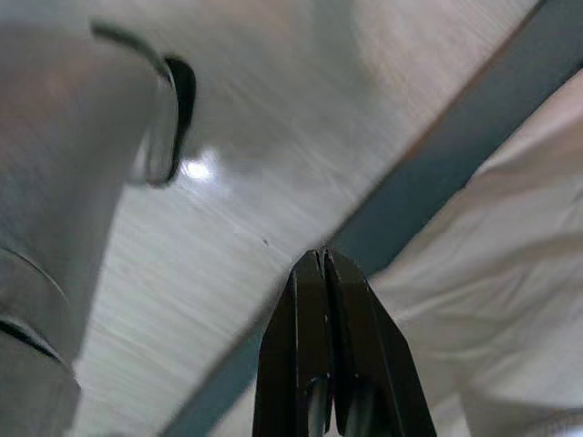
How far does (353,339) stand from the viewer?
0.233 feet

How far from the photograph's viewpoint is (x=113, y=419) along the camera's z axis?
705mm

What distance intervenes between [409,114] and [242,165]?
278 millimetres

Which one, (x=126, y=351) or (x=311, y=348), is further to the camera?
(x=126, y=351)

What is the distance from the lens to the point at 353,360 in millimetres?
68

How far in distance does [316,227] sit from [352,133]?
0.168m

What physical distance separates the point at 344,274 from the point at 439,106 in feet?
1.863

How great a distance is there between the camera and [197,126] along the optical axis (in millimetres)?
581

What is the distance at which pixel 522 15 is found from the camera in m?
0.541

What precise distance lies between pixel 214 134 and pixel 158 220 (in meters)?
0.172

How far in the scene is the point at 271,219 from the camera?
0.627 meters

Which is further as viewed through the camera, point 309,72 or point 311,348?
point 309,72

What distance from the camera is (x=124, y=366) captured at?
0.680m

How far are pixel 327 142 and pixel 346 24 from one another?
0.175m

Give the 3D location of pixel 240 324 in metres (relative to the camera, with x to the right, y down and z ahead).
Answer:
(-0.096, 0.206, 0.682)

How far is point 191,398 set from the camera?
0.719m

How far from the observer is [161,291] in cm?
65.5

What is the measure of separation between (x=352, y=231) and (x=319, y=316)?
0.541 metres

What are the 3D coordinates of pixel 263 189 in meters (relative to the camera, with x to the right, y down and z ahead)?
(-0.047, -0.039, 0.612)

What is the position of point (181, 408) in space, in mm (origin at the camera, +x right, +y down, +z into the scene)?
(-217, 384, 723)

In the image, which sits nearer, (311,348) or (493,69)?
(311,348)
